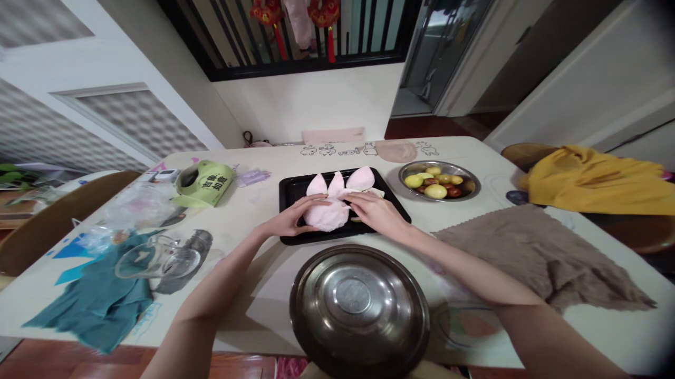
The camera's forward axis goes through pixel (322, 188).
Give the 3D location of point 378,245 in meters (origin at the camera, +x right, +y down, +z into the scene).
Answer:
(0.132, 0.178, 0.390)

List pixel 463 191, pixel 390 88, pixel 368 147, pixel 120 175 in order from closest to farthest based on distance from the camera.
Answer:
pixel 463 191, pixel 368 147, pixel 390 88, pixel 120 175

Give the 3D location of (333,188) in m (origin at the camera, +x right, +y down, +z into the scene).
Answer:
(0.032, 0.002, 0.515)

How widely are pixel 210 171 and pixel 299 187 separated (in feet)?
1.033

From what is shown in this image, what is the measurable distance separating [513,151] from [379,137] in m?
0.716

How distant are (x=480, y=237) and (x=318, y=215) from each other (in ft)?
1.284

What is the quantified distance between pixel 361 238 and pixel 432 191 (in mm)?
241

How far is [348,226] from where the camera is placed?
41.8cm

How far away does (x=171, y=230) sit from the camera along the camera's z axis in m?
0.491

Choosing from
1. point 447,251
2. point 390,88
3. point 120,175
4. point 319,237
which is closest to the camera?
point 447,251

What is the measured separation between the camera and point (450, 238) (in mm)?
396

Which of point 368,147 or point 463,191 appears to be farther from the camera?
point 368,147

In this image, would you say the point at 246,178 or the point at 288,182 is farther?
the point at 246,178

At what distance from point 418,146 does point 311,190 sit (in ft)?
1.654

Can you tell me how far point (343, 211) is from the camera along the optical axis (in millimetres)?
370

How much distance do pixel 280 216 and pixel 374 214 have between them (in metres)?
0.197

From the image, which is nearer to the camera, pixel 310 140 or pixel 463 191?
pixel 463 191

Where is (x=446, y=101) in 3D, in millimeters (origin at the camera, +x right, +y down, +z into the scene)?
(1621, -1528, 2177)

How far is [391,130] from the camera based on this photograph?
2.441 metres

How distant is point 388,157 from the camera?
637 mm

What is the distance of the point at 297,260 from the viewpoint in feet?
1.294

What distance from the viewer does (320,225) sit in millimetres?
374

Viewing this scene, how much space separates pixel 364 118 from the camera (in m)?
1.078
